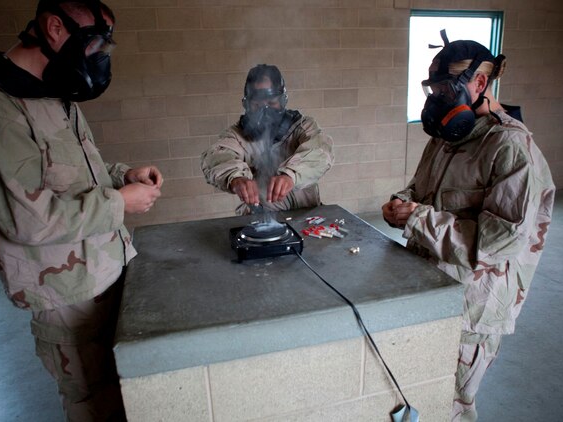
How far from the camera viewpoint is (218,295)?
108cm

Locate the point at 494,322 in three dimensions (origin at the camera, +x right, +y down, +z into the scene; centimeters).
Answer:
(70, 37, 135)

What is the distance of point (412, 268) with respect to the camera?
1.21 metres

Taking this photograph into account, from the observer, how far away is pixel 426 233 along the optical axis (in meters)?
1.28

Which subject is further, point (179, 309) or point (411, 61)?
point (411, 61)

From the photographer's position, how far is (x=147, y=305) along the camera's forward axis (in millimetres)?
1036

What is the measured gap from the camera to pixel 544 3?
4734 millimetres

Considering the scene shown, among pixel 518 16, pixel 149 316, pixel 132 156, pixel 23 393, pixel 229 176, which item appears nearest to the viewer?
pixel 149 316

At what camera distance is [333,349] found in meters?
1.02

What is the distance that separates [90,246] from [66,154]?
27 centimetres

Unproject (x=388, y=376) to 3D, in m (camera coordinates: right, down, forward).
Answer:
(0.28, 0.44, 1.09)

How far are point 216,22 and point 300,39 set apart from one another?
0.83 metres

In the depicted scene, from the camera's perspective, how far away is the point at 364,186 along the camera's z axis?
15.2ft

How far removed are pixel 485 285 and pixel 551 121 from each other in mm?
4905

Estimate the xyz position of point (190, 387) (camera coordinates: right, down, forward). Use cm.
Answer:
(-21, 41, 94)

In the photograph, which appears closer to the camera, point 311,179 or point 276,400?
point 276,400

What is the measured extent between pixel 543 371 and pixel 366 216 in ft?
8.78

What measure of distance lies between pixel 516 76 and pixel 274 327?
5.14m

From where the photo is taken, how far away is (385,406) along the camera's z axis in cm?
111

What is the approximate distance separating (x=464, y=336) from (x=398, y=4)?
3.87 meters

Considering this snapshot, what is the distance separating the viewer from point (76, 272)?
1169 millimetres

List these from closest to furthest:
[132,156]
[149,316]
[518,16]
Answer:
[149,316] → [132,156] → [518,16]

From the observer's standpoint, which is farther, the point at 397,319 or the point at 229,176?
the point at 229,176
